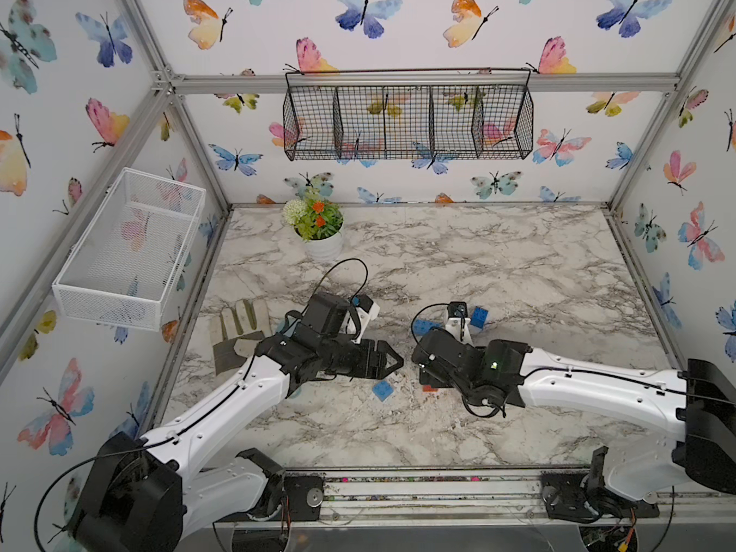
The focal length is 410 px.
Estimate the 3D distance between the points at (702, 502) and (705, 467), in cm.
46.0
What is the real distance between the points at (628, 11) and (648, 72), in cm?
15.6
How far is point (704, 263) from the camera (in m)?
0.910
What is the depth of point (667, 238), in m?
1.042
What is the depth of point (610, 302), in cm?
102.6
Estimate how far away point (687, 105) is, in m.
0.960
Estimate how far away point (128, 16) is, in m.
0.823
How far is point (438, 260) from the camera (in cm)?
111.0
